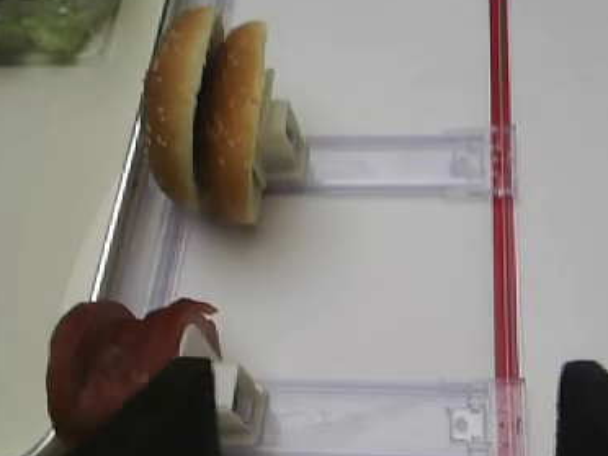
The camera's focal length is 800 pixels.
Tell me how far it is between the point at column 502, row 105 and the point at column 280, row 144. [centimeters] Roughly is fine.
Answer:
12 cm
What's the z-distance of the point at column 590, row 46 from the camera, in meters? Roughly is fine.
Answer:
0.42 m
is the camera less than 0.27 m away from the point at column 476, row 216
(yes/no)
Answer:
No
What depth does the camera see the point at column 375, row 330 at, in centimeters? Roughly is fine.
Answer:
36 cm
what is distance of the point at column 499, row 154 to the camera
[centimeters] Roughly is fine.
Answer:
40 cm
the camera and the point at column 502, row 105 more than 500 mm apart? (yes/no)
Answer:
No
